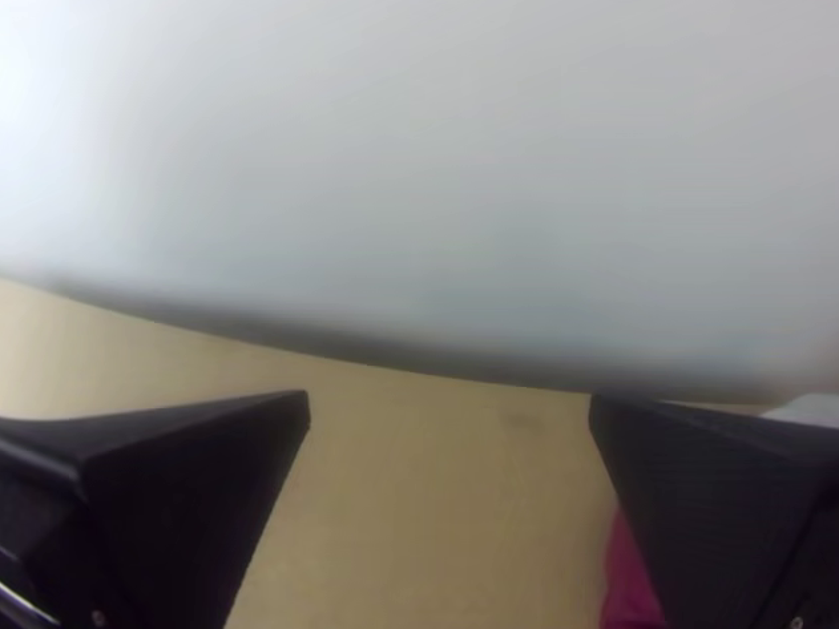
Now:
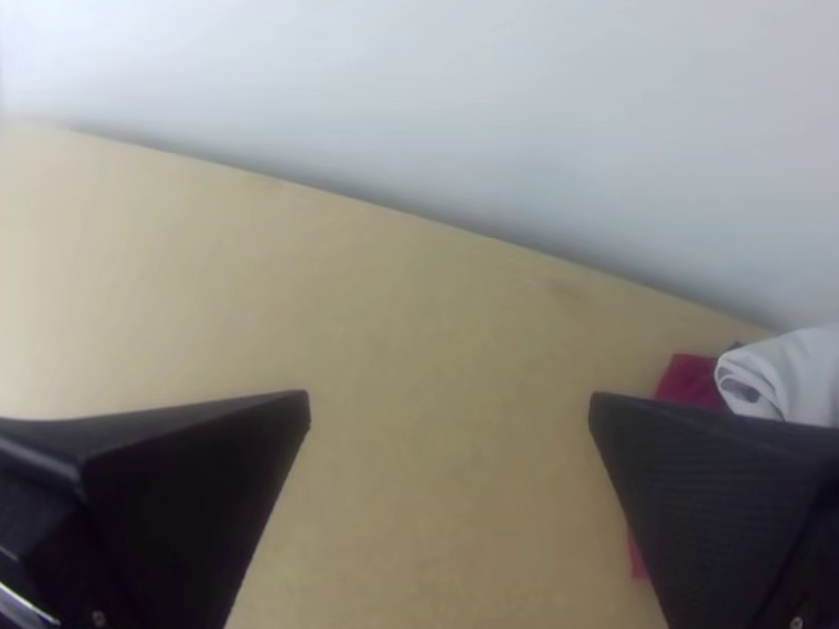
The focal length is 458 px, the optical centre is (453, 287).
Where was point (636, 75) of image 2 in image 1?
[566, 182]
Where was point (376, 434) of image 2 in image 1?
[347, 588]
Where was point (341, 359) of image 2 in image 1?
[307, 520]
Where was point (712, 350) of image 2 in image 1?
hidden
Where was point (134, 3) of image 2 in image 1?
[84, 158]
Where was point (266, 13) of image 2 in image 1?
[203, 169]
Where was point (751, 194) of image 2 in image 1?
[708, 272]
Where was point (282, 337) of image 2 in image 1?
hidden
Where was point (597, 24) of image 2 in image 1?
[518, 139]
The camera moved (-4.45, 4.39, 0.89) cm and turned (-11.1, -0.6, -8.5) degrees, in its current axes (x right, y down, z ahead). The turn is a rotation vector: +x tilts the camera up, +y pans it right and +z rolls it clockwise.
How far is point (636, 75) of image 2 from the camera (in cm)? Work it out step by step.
Same point in image 1: (566, 182)
Lens distortion: too large to triangulate
Depth: about 37.6 cm
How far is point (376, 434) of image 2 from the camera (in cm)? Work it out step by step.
Same point in image 1: (347, 588)
Lens distortion: too large to triangulate
Depth: about 27.7 cm
